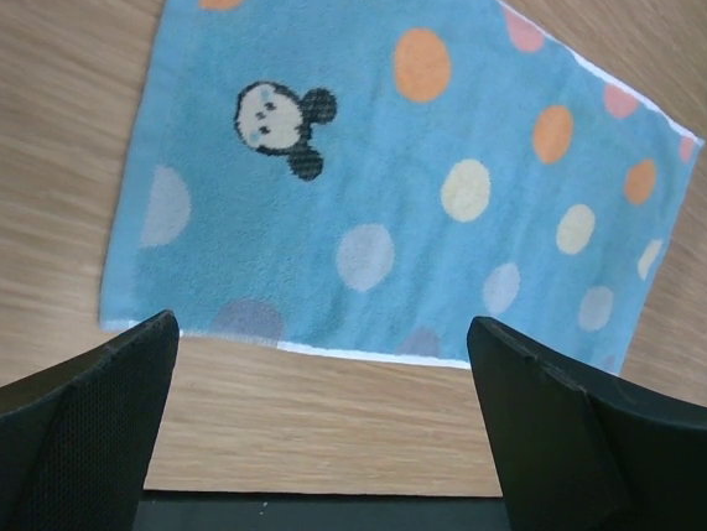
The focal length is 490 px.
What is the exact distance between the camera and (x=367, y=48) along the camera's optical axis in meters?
0.280

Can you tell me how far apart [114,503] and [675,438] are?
105mm

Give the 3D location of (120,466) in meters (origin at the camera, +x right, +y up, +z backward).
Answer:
(-0.052, -0.045, -0.105)

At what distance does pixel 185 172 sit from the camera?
0.804 ft

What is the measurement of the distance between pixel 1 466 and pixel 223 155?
206 millimetres

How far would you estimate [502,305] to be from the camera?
1.290 feet

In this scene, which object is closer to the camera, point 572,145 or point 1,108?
point 1,108

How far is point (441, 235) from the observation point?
34.3 cm

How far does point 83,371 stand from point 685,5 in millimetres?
533

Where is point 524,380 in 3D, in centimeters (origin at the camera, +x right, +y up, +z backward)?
(3.8, -2.6, -10.9)

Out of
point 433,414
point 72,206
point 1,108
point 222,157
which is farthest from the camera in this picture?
point 433,414

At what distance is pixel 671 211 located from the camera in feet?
1.606

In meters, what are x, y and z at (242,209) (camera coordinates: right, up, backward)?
(-0.061, 0.031, -0.265)

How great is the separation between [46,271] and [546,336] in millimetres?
384

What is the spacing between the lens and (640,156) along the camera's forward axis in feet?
1.447

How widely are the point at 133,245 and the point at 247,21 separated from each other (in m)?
0.127

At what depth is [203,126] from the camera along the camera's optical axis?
24.4 centimetres

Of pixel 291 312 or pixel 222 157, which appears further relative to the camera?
pixel 291 312

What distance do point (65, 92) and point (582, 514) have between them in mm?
242

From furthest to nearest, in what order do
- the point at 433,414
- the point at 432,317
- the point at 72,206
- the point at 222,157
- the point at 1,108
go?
the point at 433,414 > the point at 432,317 > the point at 222,157 > the point at 72,206 > the point at 1,108

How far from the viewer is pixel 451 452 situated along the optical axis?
40.5cm

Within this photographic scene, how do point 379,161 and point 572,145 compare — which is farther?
point 572,145

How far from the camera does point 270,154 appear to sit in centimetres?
26.5
